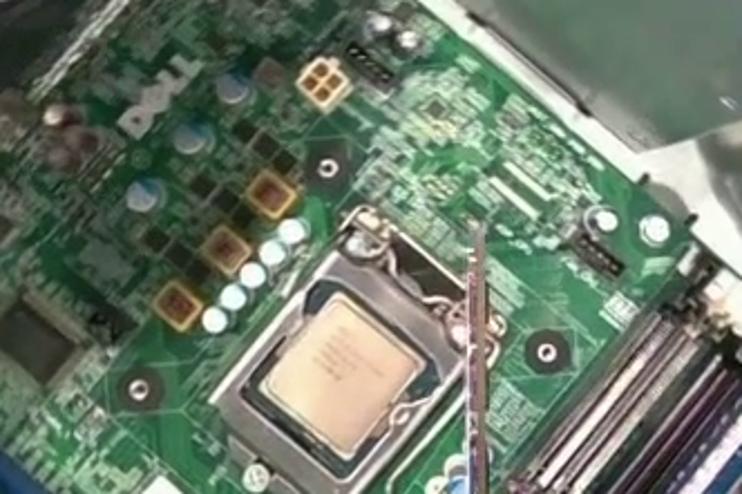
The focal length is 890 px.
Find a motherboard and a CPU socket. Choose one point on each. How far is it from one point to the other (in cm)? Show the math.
Motherboard: at (128, 392), depth ≈ 22.8 cm
CPU socket: at (356, 361), depth ≈ 22.5 cm
Difference across the image ≈ 6.0 cm
Depth difference = 22.8 - 22.5 = 0.3 cm
Distance = sqrt(difference across the image^2 + depth difference^2) = sqrt(6.0^2 + 0.3^2) = 6.0 cm
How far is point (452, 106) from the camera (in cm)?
23.6
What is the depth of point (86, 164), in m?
0.231
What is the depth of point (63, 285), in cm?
22.9
